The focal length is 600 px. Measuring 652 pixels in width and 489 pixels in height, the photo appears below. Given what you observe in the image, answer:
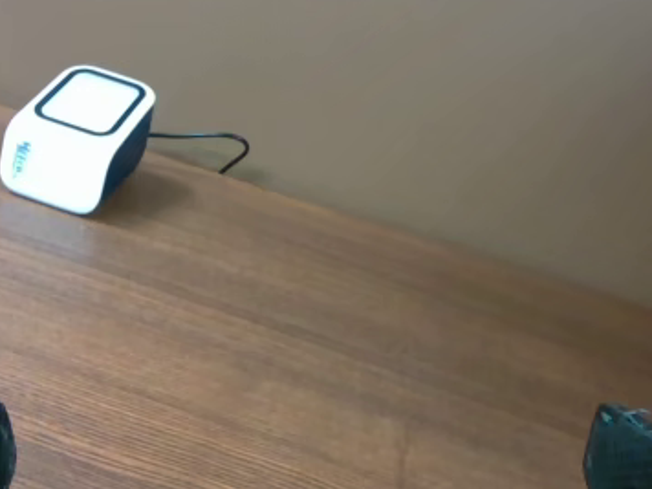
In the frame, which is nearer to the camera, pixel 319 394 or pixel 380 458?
pixel 380 458

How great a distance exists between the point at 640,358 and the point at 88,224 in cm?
50.3

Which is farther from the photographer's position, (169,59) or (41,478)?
(169,59)

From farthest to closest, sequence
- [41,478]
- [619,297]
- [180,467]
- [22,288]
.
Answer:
[619,297] → [22,288] → [180,467] → [41,478]

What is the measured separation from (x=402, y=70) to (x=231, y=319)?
1.017ft

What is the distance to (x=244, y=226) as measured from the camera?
54.6 centimetres

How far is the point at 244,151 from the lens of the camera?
24.97 inches

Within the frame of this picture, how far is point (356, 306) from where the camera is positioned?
1.598 feet

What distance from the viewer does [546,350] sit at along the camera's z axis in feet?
1.702

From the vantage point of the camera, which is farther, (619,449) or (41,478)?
(41,478)

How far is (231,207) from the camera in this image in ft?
1.875

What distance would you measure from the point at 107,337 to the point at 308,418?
134 millimetres

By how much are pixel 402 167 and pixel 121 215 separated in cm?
28.9

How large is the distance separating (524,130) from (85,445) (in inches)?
19.22

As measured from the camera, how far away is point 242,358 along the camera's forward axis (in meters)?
0.392

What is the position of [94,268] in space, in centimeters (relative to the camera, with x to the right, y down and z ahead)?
(-16.8, 1.7, 42.5)

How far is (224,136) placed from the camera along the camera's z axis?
62.8 cm

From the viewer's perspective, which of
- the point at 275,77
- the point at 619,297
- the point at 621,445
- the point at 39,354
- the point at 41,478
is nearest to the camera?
the point at 621,445

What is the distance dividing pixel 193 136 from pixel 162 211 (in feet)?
0.447

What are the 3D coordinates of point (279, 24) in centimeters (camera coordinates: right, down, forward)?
(-4.6, -21.6, 57.2)

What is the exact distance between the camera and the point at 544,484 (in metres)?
0.379

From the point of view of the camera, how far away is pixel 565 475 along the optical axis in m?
0.392

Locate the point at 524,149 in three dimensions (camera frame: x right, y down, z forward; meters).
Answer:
(0.201, -0.097, 0.606)
